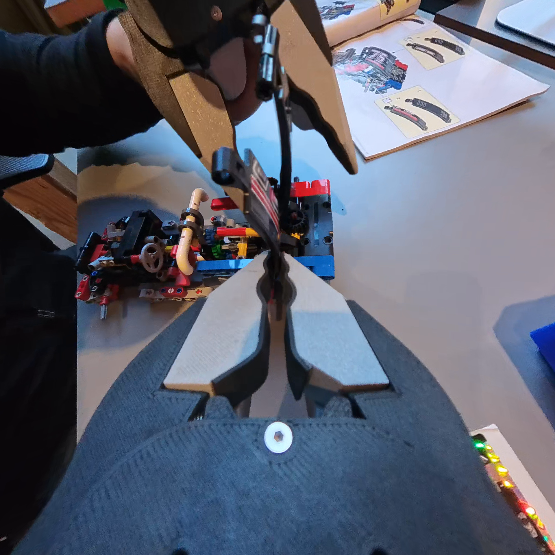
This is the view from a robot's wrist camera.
The image puts the surface at (277, 227) at a depth of 126 mm.
Looking through the camera, the surface at (278, 266) is about 125 mm away.
Measured from the camera, the closer of the surface at (492, 199) and the surface at (117, 185) is the surface at (492, 199).
